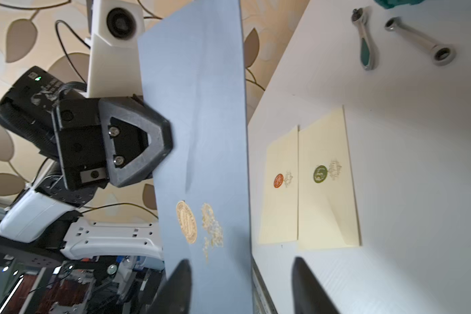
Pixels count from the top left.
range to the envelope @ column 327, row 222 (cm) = 33.5
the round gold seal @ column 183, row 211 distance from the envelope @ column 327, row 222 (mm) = 254
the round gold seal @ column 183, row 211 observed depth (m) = 0.157
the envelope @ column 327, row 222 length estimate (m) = 0.213
